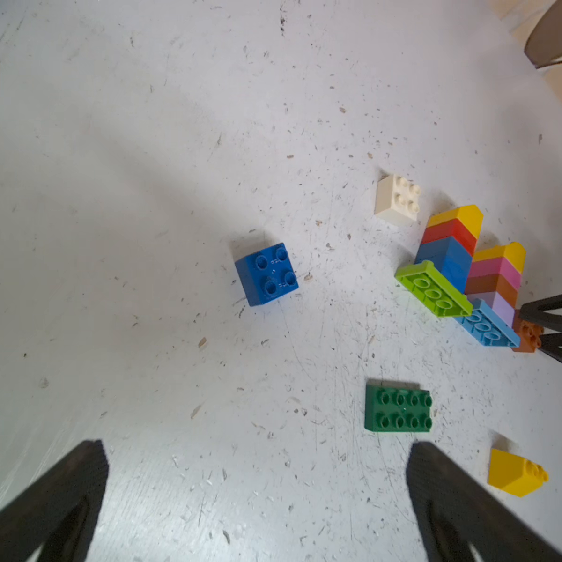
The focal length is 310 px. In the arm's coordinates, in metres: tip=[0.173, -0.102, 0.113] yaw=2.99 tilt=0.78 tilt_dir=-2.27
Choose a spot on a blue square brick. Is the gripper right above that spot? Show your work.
Blue square brick: at (266, 268)
Where the gripper would land: (176, 399)
Offset right in the image: about 0.048 m
Offset up in the image: about 0.075 m
Image right, in the arm's axes = (cos(yaw), sin(yaw)) = (cos(2.99), sin(2.99)) = (-0.989, 0.151)
Image up, in the arm's axes = (-sin(yaw), cos(yaw)) = (-0.151, -0.989)
Move = offset right * image right + offset up * image up = 0.048 * (-0.989, 0.151) + 0.075 * (-0.151, -0.989) = (-0.059, -0.067) m
New position = tip + move = (0.173, -0.102) + (-0.059, -0.067) = (0.114, -0.169) m
Length of the move = sqrt((-0.059)^2 + (-0.067)^2) = 0.089 m
Lined up (within 0.02 m)? 0.089 >= 0.02, so no
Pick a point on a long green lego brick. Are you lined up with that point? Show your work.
Long green lego brick: at (419, 277)
Where the gripper would land: (176, 399)
Offset right in the image: about 0.197 m
Offset up in the image: about 0.081 m
Image right, in the arm's axes = (cos(yaw), sin(yaw)) = (cos(2.99), sin(2.99)) = (-0.989, 0.151)
Image up, in the arm's axes = (-sin(yaw), cos(yaw)) = (-0.151, -0.989)
Move = offset right * image right + offset up * image up = 0.197 * (-0.989, 0.151) + 0.081 * (-0.151, -0.989) = (-0.207, -0.050) m
New position = tip + move = (0.173, -0.102) + (-0.207, -0.050) = (-0.034, -0.152) m
Length of the move = sqrt((-0.207)^2 + (-0.050)^2) = 0.213 m
Lined up (within 0.02 m)? 0.213 >= 0.02, so no
